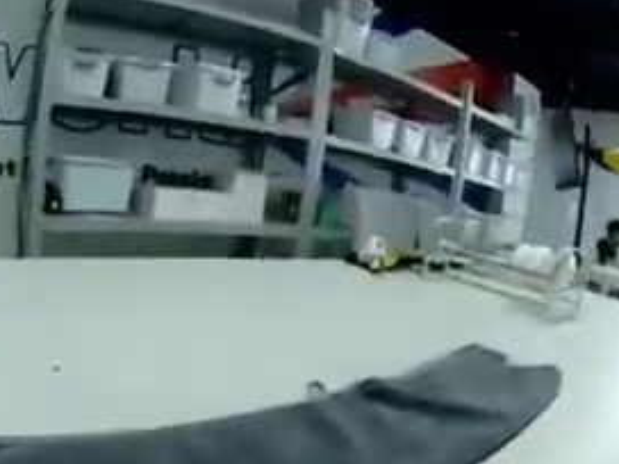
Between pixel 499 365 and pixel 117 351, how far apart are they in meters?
0.536

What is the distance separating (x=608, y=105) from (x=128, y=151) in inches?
229.61

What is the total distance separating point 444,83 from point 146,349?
462.3 centimetres

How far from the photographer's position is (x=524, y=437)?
1.515 ft

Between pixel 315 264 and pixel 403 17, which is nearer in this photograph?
pixel 315 264

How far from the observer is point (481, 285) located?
1.412 m

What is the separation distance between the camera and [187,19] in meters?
2.416

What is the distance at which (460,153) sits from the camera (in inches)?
145.59

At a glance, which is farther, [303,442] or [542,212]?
[542,212]

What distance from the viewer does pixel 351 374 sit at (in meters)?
0.592

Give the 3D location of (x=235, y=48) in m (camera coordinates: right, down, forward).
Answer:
(-0.459, -1.235, 3.049)

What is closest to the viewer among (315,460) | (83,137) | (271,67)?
(315,460)

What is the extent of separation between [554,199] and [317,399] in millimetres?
5708

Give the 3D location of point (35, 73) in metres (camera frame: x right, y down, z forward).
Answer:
(-1.459, -0.914, 2.243)

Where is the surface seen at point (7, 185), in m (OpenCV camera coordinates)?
(-1.626, -0.294, 2.262)

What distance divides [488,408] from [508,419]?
0.031m

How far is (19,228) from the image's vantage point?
2.310 m

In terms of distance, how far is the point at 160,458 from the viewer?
0.321 m

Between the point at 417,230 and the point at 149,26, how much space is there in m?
2.183

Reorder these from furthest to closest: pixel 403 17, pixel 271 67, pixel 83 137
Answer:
pixel 403 17 > pixel 271 67 > pixel 83 137

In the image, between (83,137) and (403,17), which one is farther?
(403,17)

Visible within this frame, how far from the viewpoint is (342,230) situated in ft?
10.228

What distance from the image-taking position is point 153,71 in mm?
2245
